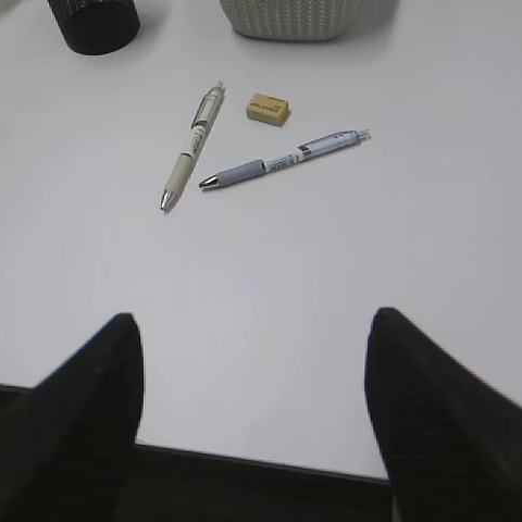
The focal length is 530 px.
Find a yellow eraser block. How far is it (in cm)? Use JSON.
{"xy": [266, 109], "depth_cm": 44.9}
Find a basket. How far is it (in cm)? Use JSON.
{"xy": [294, 21], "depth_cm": 48.2}
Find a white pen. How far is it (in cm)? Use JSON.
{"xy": [211, 102], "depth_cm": 46.5}
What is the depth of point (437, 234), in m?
0.38
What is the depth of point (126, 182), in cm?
43.2
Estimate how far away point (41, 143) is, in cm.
46.7
